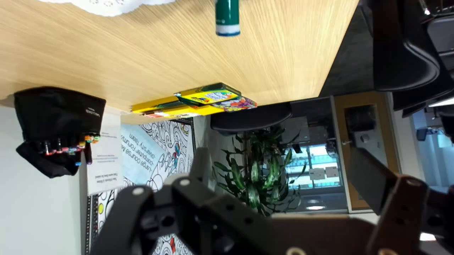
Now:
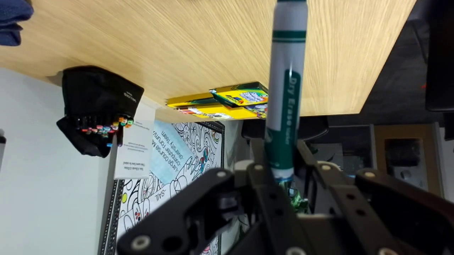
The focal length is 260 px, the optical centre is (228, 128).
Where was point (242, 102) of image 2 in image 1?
[208, 100]
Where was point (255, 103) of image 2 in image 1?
[221, 101]
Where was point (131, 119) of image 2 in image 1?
[97, 135]
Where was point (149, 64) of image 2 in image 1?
[109, 79]
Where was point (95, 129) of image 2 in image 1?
[60, 151]
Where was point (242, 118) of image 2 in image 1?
[209, 113]
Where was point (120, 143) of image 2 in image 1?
[90, 161]
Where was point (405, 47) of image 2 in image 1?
[354, 23]
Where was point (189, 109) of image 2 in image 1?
[155, 113]
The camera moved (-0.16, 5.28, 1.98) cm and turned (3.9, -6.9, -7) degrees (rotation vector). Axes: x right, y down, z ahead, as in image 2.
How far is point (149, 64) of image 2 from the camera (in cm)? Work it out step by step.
In image 1: (109, 79)
Lens distortion: small
Corrected for the turn = (109, 79) rotated by (-3.9, 6.9, 7) degrees = (151, 87)
Parallax in y = 87 - 64 = 23 px
Pixels from centre = 87 - 128 = -41 px
Depth = (focal length * move down - pixels from centre * move ahead) / parallax = (260 * 5.28 - (-41) * 1.98) / 23 = (1372.8 - (-81.18)) / 23 = 1453.98 / 23 = 63.2 cm
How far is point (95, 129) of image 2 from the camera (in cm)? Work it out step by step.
In image 1: (60, 151)
Lens distortion: small
Corrected for the turn = (60, 151) rotated by (-3.9, 6.9, 7) degrees = (98, 149)
Parallax in y = 149 - 129 = 20 px
Pixels from centre = 149 - 128 = 21 px
Depth = (focal length * move down - pixels from centre * move ahead) / parallax = (260 * 5.28 - 21 * 1.98) / 20 = (1372.8 - 41.58) / 20 = 1331.22 / 20 = 66.6 cm
